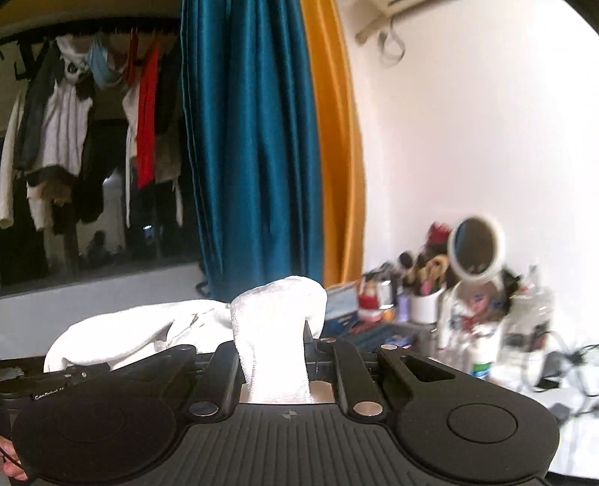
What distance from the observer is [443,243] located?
0.858 metres

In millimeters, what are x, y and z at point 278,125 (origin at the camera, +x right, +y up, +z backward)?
(-13, 347, -656)

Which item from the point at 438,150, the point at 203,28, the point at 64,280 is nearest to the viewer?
the point at 203,28

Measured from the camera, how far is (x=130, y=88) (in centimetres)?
120.9

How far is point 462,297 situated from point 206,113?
925 mm

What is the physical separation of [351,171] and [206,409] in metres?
0.903

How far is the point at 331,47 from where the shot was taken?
787 mm

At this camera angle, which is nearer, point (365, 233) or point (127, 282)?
point (365, 233)

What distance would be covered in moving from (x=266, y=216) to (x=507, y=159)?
793mm

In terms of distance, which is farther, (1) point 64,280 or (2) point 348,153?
(1) point 64,280

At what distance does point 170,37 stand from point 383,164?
1520 millimetres

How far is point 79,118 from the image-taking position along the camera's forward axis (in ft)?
3.652

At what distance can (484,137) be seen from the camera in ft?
2.266

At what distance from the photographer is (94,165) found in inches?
56.06

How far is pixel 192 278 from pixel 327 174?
153.5cm

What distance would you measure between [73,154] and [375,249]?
5.352ft

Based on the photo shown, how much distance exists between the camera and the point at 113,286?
1807 mm

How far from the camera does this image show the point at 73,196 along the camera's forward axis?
4.828 ft

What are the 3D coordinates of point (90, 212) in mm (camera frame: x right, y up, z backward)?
(-1332, 343, -1586)

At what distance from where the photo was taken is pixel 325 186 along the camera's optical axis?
893 mm

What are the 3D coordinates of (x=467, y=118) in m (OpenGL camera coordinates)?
(0.635, 0.497, -0.723)

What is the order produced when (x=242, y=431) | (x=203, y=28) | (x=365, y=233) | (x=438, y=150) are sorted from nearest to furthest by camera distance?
(x=242, y=431), (x=203, y=28), (x=438, y=150), (x=365, y=233)

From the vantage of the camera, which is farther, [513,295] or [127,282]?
[127,282]
